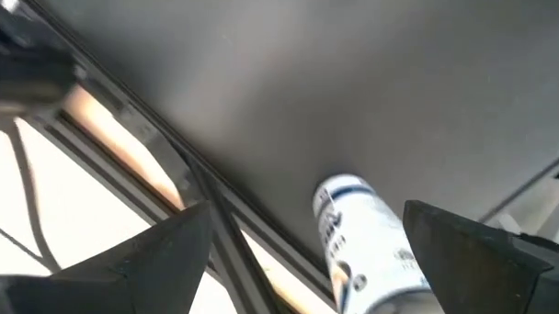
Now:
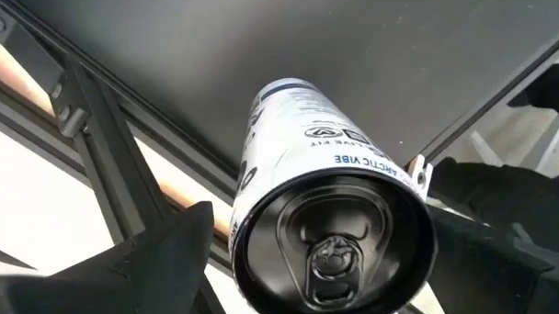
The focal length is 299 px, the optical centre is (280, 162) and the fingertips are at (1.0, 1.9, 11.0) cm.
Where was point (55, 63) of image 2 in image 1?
[183, 162]
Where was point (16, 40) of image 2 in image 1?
[155, 143]
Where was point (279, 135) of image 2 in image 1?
[375, 251]
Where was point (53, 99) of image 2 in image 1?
[181, 191]
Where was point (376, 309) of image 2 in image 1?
out of view
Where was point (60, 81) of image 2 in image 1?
[186, 177]
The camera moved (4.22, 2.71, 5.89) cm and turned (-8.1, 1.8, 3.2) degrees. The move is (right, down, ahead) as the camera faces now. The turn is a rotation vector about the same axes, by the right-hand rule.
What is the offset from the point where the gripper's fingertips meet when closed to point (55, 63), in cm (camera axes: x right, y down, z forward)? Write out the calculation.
Same point in image 1: (183, 162)
Lens distortion: small
Without the rotation = (183, 162) rotated by (8.1, -1.8, -3.2) degrees = (171, 125)
Disparity in x = 171 − 55 = 116 px
Pixels from centre = 171 − 280 = -109 px
Depth = (focal length × move right − pixels from centre × move ahead) ÷ disparity = (299 × 4.22 − (-109) × 5.89) ÷ 116 = (1261.78 − (-642.01)) ÷ 116 = 1903.79 ÷ 116 = 16.4 cm
Right of the camera ≈ -12.5 cm
Down from the camera ≈ -5.5 cm
Offset = (right, down, depth) − fingertips = (-12.5, -5.5, 16.4) − (1.0, 1.9, 11.0) = (-13.5, -7.4, 5.4) cm
Between the fingers? no
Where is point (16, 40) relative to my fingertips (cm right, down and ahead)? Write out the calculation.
Same point in image 1: (155, 143)
Lens distortion: small
Without the rotation = (155, 143) rotated by (8.1, -1.8, -3.2) degrees = (139, 107)
Disparity in x = 139 − 16 = 123 px
Pixels from centre = 139 − 280 = -141 px
Depth = (focal length × move right − pixels from centre × move ahead) ÷ disparity = (299 × 4.22 − (-141) × 5.89) ÷ 123 = (1261.78 − (-830.49)) ÷ 123 = 2092.27 ÷ 123 = 17.0 cm
Right of the camera ≈ -15.2 cm
Down from the camera ≈ -7.1 cm
Offset = (right, down, depth) − fingertips = (-15.2, -7.1, 17.0) − (1.0, 1.9, 11.0) = (-16.2, -9.0, 6.0) cm
Between the fingers? no
